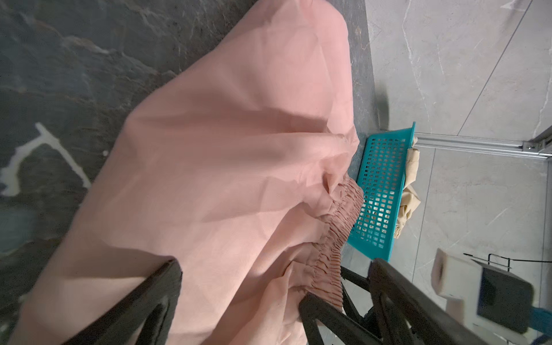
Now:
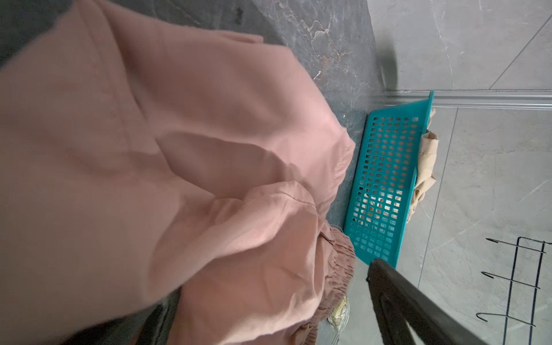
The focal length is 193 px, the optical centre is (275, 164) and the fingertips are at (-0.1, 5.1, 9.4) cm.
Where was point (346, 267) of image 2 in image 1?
[353, 205]
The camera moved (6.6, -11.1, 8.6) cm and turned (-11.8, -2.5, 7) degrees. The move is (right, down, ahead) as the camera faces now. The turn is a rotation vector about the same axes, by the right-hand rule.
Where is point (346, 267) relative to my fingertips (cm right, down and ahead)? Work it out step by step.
Match in image 1: (353, 205)
Lens distortion: small
Without the rotation = (353, 205) rotated by (11.8, 2.5, -7) degrees = (364, 155)
Disparity in y = 155 - 267 = -112 px
Pixels from centre = 155 - 164 = -9 px
Depth = (focal length · move down - pixels from centre · move ahead) / disparity = (193 · (-11.1) - (-9) · 8.6) / (-112) = (-2142.3 - (-77.4)) / (-112) = -2064.9 / (-112) = 18.4 cm
Right of the camera ≈ 6.8 cm
Down from the camera ≈ 9.1 cm
From the fingertips = (right, down, depth) - fingertips = (6.8, 9.1, 18.4) - (-0.1, 5.1, 9.4) = (6.9, 4.0, 9.0) cm
Between the fingers? no
